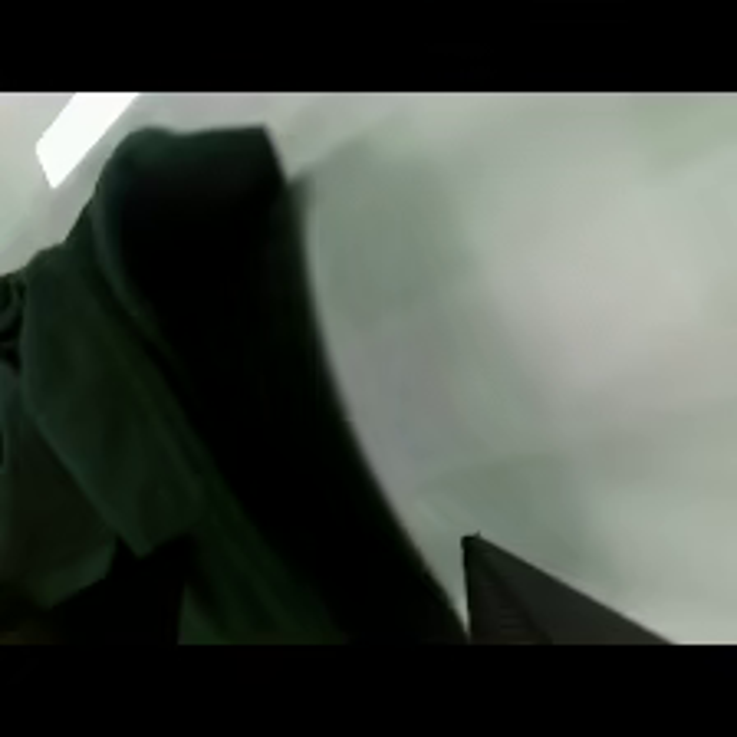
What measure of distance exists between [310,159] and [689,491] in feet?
0.40

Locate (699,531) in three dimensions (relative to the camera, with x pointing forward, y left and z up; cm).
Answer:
(15.4, -7.7, -2.5)

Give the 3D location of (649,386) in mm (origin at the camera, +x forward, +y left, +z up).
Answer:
(154, -67, 5)

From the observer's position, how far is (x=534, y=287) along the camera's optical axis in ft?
0.54

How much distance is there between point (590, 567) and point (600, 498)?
17 millimetres

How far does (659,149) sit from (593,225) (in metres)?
0.02

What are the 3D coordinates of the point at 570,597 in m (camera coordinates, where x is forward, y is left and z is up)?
(0.154, -0.051, -0.038)

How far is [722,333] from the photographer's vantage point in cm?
14.6

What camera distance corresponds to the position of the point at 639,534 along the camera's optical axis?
0.16 metres

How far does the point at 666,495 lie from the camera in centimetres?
15.7

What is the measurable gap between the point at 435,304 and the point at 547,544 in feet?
0.20

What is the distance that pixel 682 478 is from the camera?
154mm

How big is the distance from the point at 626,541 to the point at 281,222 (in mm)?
121

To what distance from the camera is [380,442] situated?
20.6 cm

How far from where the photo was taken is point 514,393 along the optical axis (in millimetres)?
173

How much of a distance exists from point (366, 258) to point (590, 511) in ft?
0.27

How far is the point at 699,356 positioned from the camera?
0.15 m

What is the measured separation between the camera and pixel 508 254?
16.7 cm
